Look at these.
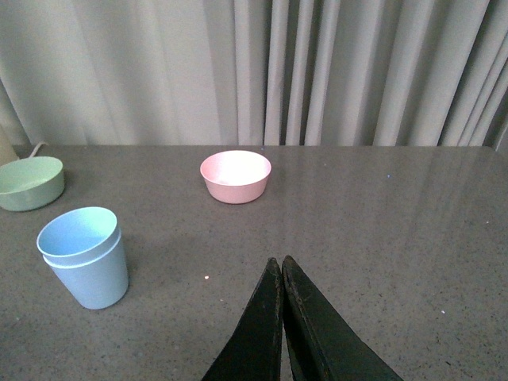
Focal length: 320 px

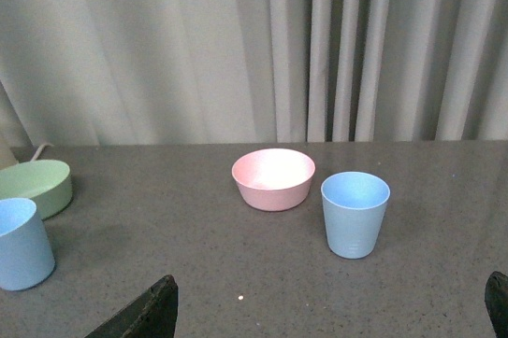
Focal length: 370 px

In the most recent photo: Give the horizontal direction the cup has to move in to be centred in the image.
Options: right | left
left
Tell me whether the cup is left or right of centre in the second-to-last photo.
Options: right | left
left
